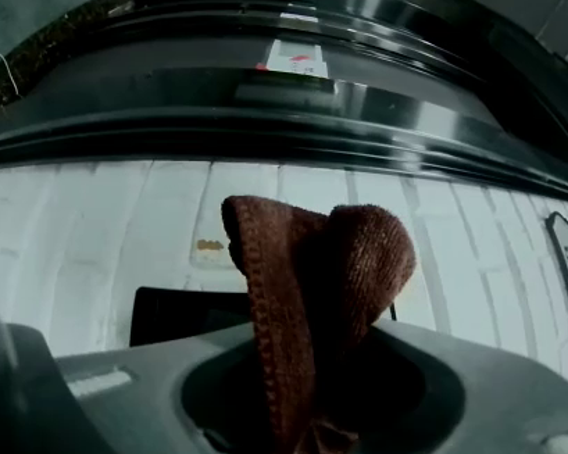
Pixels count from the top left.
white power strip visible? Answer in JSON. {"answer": false}
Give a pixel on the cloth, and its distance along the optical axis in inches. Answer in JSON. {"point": [324, 288], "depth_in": 3.0}
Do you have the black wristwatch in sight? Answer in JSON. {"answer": false}
